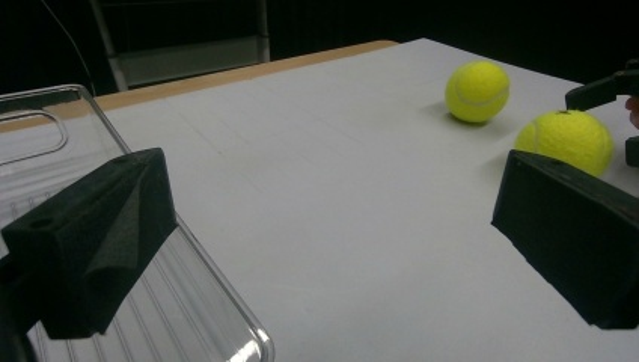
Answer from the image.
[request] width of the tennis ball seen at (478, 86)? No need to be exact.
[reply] I'd put it at 6 centimeters.
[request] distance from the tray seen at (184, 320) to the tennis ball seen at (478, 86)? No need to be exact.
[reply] That's roughly 34 centimeters.
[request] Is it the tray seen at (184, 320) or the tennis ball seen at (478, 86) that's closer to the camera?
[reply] The nearer one is the tray.
